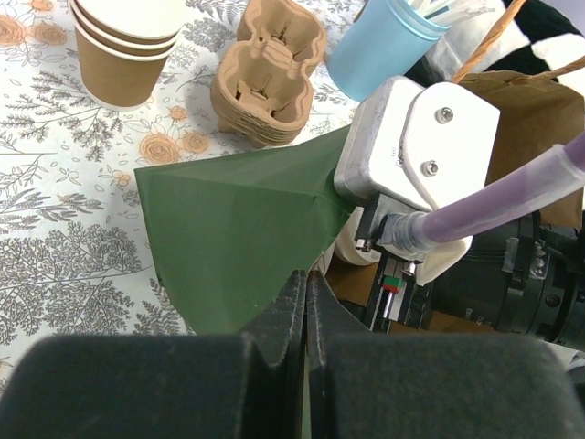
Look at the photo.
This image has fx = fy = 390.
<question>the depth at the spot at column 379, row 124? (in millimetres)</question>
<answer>About 125 millimetres</answer>
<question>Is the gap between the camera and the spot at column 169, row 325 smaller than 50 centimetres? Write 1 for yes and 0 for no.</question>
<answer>1</answer>
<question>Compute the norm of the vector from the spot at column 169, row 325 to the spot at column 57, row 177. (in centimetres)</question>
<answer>About 16.5 centimetres</answer>
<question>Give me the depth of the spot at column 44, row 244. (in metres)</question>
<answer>About 0.334 metres</answer>
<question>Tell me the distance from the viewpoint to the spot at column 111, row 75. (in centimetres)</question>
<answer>About 35.9 centimetres</answer>
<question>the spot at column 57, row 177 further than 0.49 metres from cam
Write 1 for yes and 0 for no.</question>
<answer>0</answer>
